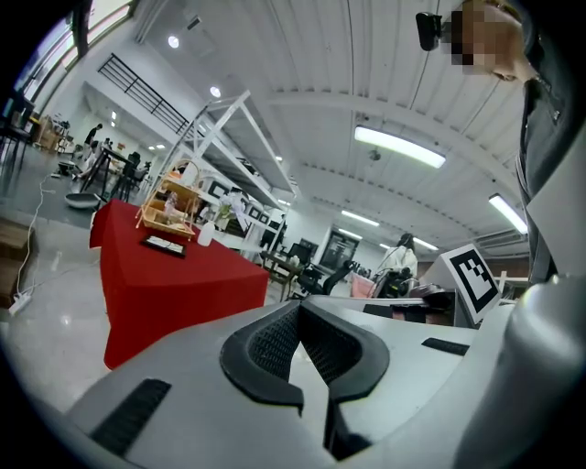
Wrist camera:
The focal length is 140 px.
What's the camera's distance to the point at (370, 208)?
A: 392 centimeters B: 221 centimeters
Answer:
A
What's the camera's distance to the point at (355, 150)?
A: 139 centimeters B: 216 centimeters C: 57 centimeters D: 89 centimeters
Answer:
B
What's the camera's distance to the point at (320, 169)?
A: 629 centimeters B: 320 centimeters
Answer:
B
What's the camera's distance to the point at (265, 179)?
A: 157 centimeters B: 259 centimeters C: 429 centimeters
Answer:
B
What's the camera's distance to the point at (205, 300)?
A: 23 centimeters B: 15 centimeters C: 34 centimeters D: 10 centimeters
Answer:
C
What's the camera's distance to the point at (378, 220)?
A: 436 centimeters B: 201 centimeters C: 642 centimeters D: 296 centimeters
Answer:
A
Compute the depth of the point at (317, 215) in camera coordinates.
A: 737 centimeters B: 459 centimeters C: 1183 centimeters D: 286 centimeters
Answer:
B
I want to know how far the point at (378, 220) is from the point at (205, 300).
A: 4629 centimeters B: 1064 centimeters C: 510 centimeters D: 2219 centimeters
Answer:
C
